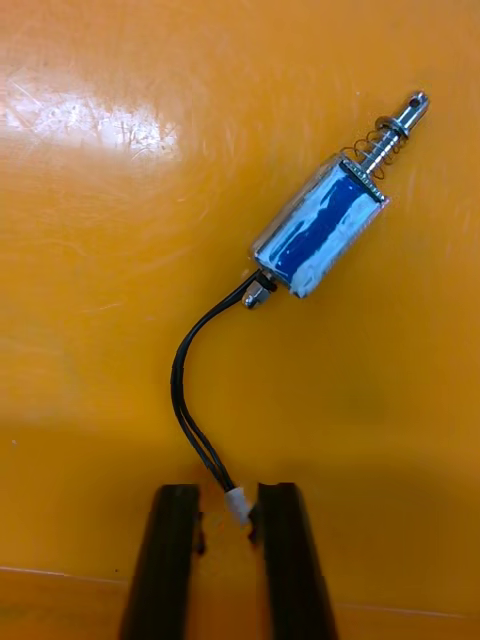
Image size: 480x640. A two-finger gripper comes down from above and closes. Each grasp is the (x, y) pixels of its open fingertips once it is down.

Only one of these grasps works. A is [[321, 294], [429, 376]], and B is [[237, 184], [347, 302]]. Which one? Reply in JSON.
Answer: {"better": "B", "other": "misses"}

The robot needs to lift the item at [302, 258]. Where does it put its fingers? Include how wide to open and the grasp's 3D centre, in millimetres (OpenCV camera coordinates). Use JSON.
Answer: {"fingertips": [[237, 190], [352, 292]], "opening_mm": 39, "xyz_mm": [16, -17, 98]}

